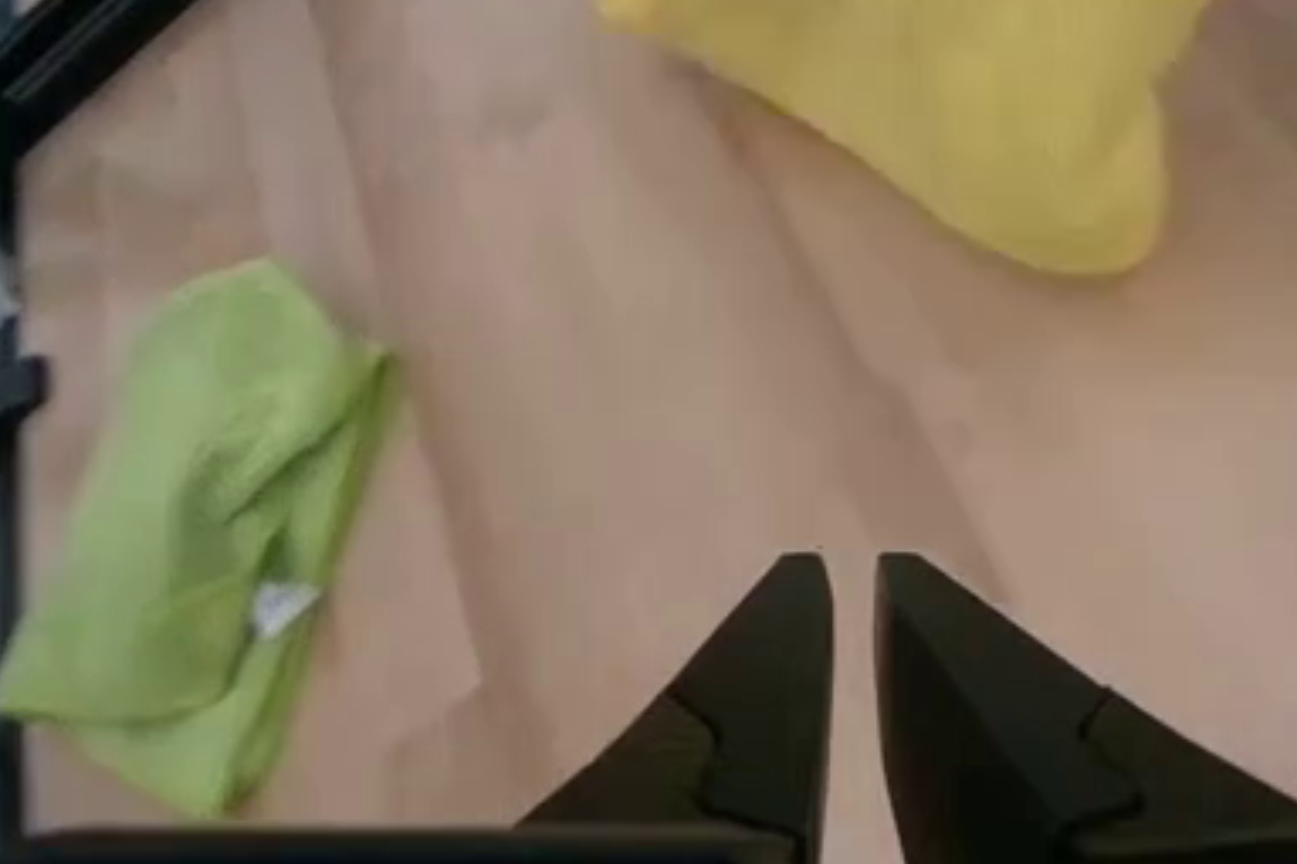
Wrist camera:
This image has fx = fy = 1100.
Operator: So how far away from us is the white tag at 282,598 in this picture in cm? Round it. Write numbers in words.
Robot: Thirty-four centimetres
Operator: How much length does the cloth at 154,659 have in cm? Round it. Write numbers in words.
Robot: Sixteen centimetres
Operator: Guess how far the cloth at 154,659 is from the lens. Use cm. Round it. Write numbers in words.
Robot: Thirty-four centimetres
